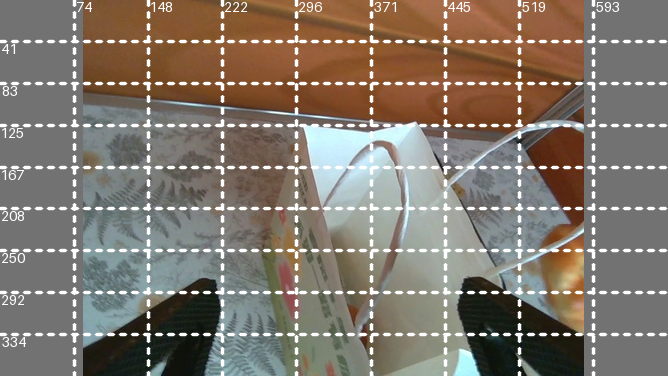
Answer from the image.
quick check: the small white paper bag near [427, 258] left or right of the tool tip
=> Right
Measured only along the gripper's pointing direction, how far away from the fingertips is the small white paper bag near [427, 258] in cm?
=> 14.7 cm
